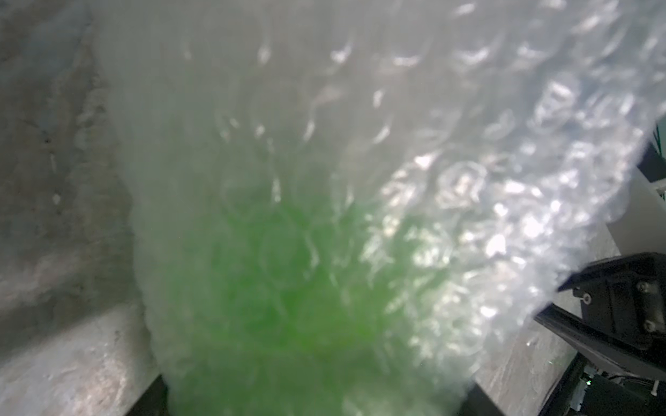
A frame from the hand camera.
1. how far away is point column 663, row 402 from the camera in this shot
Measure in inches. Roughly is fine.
17 in.
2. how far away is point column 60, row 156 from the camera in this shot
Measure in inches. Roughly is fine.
3 in.
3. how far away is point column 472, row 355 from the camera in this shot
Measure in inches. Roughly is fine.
3 in.
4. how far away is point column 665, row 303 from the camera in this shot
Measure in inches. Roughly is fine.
9 in.
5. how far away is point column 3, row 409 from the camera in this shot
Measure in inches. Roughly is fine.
4 in.
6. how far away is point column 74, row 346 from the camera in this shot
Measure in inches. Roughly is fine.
4 in.
